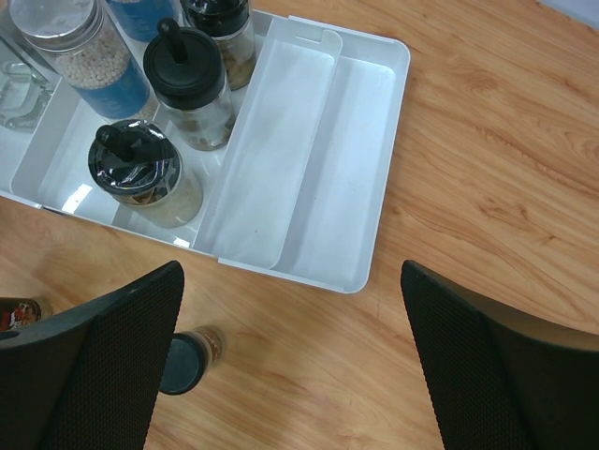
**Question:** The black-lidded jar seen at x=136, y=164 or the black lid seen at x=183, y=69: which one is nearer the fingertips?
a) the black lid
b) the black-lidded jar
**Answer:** b) the black-lidded jar

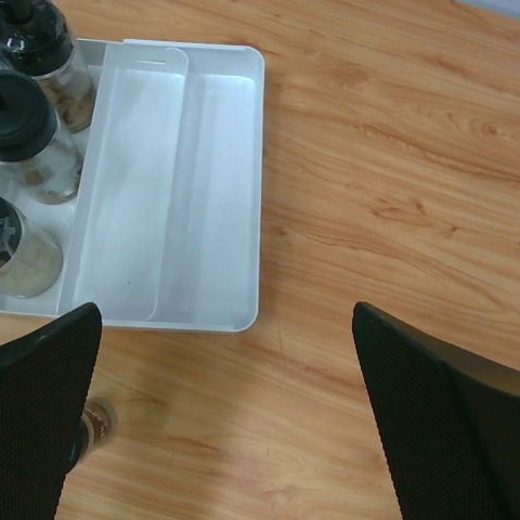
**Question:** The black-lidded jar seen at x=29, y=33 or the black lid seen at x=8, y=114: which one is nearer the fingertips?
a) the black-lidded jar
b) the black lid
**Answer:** b) the black lid

